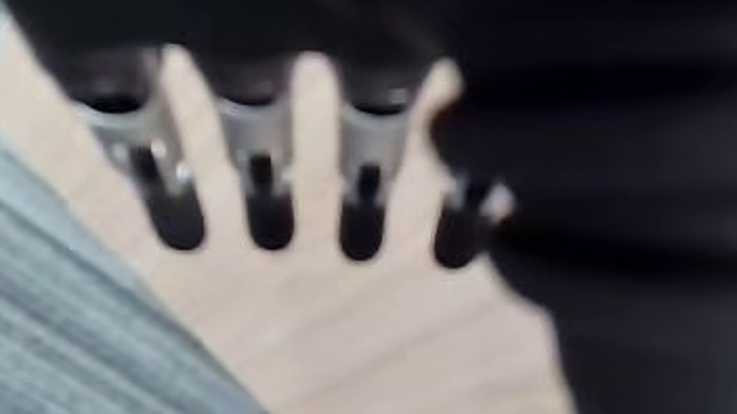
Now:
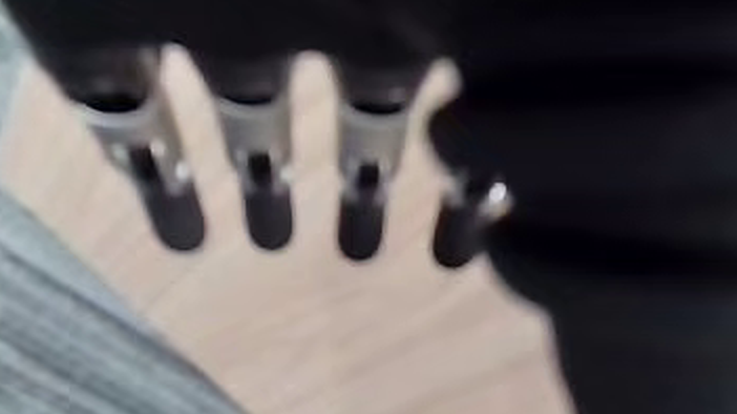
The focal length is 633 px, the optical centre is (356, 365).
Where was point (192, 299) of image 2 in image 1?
hidden
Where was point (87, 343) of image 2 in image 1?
[64, 290]
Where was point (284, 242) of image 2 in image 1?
on the gripper
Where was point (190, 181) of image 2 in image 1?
on the gripper
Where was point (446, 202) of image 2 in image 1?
on the gripper
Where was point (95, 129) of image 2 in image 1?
on the gripper
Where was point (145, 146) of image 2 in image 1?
on the gripper
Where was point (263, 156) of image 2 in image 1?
on the gripper
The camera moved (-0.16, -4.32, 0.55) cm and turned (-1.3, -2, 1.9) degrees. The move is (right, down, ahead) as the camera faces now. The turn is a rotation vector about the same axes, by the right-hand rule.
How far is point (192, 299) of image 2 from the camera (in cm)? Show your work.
Same point in image 1: hidden, so can't triangulate
Depth by eye ~ 39.9 cm
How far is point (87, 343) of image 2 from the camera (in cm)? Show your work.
Same point in image 1: (64, 290)
Lens distortion: small
With the camera's turn undone = (64, 290) rotated by (1.3, 2, -1.9) degrees = (87, 286)
Disparity in y = 286 - 343 = -57 px
Pixels from centre = 286 - 365 = -79 px
Depth = (focal length * move down - pixels from centre * move ahead) / disparity = (633 * (-4.32) - (-79) * 0.55) / (-57) = (-2734.56 - (-43.45)) / (-57) = -2691.11 / (-57) = 47.2 cm
